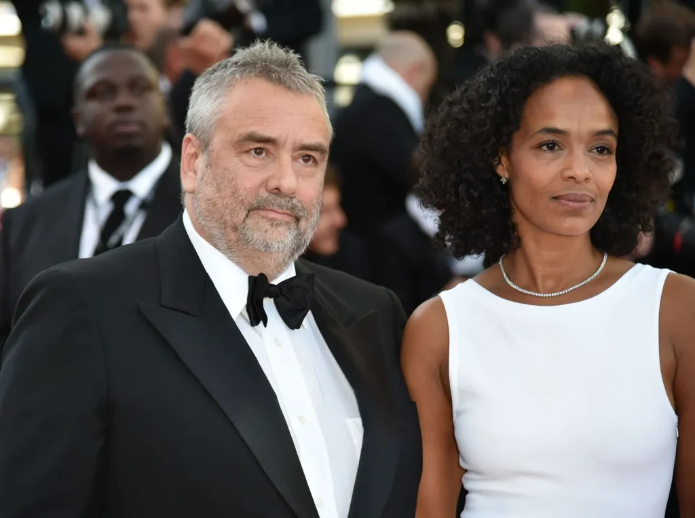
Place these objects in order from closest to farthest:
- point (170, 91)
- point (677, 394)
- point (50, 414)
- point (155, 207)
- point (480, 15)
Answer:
point (50, 414) → point (677, 394) → point (155, 207) → point (170, 91) → point (480, 15)

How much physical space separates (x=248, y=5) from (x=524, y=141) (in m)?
5.84

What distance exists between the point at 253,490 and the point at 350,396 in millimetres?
659

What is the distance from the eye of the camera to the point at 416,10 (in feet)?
40.9

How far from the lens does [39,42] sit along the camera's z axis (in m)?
11.6

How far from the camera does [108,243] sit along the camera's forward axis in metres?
7.44

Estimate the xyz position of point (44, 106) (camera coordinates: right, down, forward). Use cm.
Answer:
(-159, -80, 1154)

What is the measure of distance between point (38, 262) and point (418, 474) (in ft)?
7.48

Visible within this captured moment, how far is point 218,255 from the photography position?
511 centimetres

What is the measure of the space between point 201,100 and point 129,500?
1099mm

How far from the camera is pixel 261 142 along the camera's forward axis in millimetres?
5035

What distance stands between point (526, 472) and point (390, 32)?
22.6 feet

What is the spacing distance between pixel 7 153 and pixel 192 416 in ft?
27.0

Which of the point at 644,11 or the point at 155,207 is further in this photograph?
the point at 644,11

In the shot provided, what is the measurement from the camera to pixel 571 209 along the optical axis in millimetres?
5543

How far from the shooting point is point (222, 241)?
507cm

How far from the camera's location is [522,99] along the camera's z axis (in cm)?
571

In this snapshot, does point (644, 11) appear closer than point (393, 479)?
No

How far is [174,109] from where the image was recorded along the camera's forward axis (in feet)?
31.2

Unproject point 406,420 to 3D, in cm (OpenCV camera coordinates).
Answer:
(15, 40, 544)

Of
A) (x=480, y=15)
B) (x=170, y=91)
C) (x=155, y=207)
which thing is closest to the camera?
(x=155, y=207)

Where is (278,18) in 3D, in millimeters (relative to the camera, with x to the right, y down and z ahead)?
(-362, -1263, 11531)

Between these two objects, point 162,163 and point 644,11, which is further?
point 644,11
